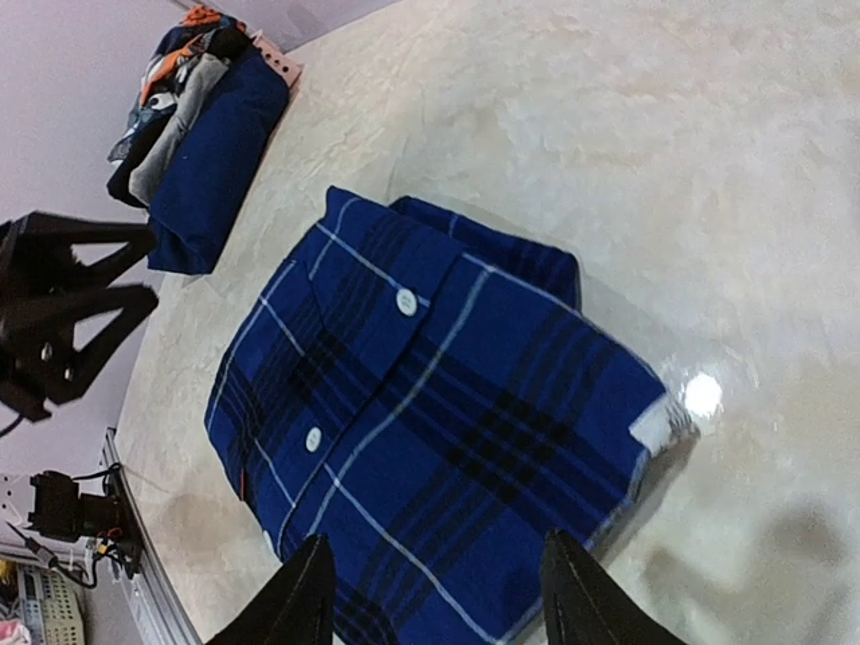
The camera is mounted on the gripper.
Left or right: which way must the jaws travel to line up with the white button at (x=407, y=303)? Left.
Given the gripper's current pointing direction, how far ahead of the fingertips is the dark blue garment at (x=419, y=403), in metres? ~0.105 metres.
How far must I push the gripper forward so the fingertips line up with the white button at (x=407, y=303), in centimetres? ~14.2 centimetres.
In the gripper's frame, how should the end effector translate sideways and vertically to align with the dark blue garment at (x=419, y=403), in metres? Left: 0.006 metres, down: 0.030 metres.
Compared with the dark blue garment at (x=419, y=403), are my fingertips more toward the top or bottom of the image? Bottom.
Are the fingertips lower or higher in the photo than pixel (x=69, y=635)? Higher.
